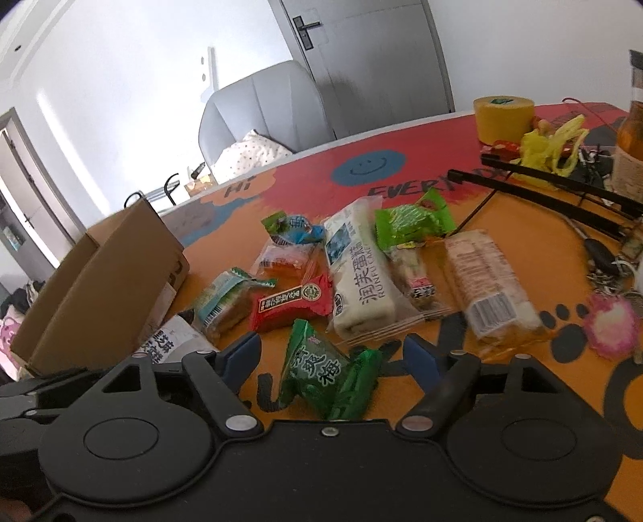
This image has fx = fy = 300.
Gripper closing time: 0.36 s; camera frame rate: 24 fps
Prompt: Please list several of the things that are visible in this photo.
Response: Snack packets, box, tape roll, chair, door, bottle

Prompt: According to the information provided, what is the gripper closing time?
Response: 0.36 s

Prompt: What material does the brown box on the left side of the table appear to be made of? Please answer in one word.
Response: Cardboard

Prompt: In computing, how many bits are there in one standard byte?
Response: Eight bits

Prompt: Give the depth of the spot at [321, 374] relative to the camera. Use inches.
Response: 5.1

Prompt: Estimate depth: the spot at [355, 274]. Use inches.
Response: 7.3

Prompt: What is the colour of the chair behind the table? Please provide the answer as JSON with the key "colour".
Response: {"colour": "grey"}

